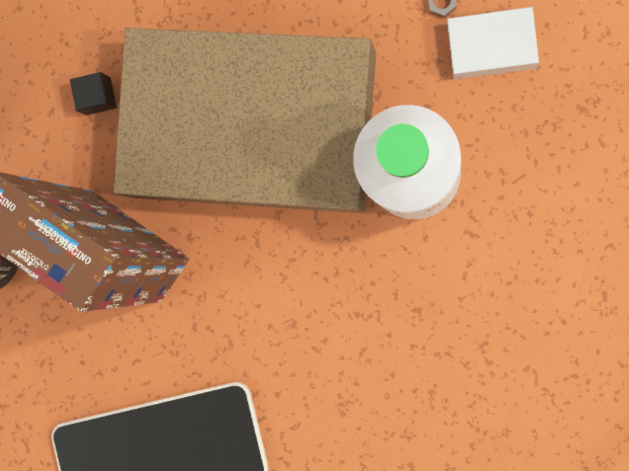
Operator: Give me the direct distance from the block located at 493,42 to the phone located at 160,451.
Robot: approx. 38.1 centimetres
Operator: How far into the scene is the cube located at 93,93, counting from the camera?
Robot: approx. 76.8 centimetres
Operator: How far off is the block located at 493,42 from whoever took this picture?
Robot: approx. 73.0 centimetres
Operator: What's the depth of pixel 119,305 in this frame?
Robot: approx. 68.2 centimetres
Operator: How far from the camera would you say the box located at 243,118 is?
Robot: approx. 72.5 centimetres
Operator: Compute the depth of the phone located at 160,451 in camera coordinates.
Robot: approx. 77.0 centimetres
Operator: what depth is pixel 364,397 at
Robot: approx. 75.8 centimetres
